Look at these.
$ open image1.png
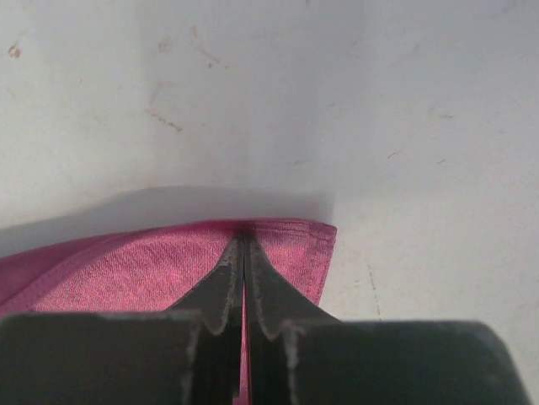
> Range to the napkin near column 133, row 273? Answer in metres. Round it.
0.15 m.
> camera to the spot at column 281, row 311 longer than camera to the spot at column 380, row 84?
No.
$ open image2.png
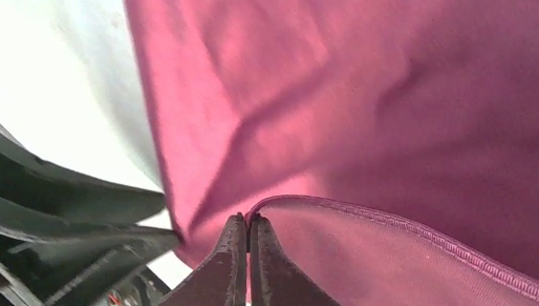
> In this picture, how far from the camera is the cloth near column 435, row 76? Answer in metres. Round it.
0.13 m.
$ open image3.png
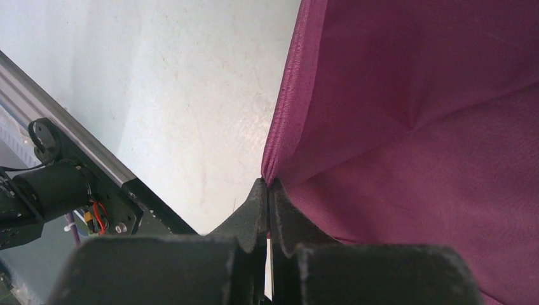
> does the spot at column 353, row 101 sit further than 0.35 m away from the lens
No.
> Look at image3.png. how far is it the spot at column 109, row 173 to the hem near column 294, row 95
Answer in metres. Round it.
0.29 m.
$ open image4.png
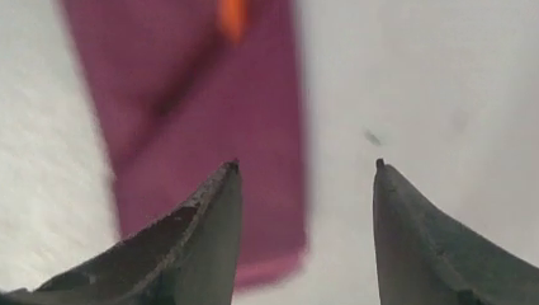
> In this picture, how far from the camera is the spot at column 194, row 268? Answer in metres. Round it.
0.09 m.
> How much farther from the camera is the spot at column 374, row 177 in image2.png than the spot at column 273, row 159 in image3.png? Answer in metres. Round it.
0.03 m.
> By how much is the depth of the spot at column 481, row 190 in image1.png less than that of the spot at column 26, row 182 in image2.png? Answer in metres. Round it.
0.09 m.
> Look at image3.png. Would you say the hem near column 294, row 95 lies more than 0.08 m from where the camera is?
Yes.
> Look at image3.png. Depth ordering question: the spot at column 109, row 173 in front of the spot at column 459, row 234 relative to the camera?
No.
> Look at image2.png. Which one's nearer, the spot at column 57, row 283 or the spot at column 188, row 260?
The spot at column 57, row 283.
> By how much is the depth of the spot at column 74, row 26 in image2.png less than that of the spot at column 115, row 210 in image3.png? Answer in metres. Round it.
0.07 m.
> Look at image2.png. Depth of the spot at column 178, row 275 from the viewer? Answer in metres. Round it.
0.37 m.
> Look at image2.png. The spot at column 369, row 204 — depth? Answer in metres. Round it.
0.17 m.
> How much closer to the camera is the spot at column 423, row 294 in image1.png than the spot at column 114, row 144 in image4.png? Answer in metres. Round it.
0.08 m.
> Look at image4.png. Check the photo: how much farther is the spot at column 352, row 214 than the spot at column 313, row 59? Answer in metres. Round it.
0.06 m.
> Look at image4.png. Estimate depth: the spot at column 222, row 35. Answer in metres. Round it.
0.22 m.
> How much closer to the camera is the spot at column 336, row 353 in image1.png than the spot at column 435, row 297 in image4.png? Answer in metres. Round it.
0.04 m.
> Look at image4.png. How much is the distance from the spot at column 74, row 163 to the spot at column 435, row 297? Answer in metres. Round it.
0.22 m.
